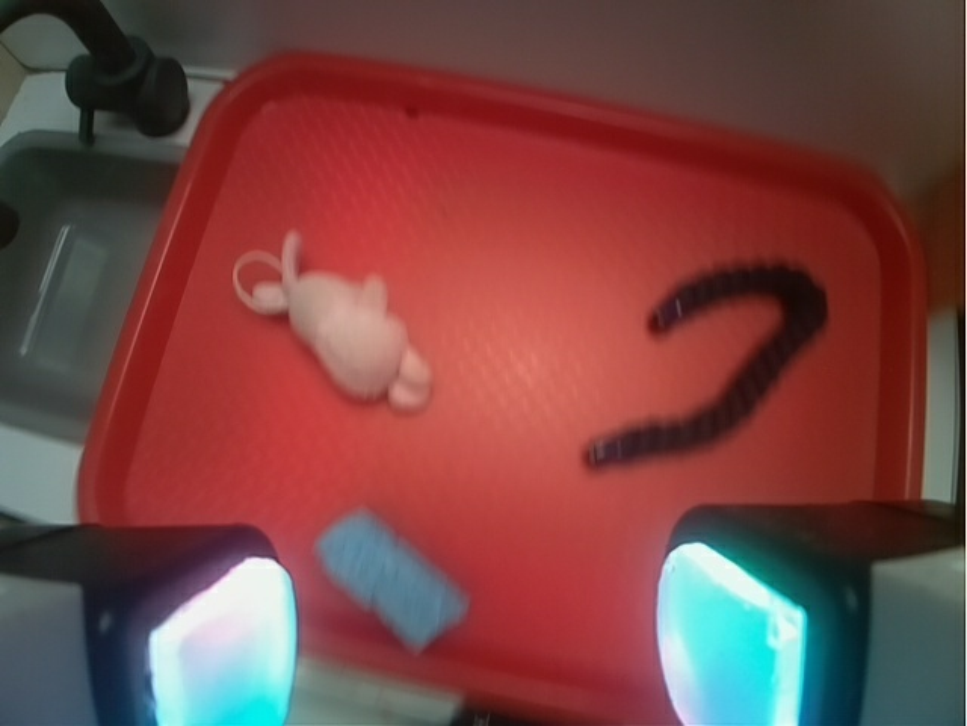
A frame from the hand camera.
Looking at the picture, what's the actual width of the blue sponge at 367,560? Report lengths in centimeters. 3.3 centimeters
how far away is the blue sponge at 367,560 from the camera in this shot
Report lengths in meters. 0.226 meters
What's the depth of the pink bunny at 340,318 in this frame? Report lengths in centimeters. 22.8 centimeters
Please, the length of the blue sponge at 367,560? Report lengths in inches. 2.7 inches
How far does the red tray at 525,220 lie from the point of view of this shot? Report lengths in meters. 0.278 meters
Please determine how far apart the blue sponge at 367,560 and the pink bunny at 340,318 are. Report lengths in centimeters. 11.1 centimeters
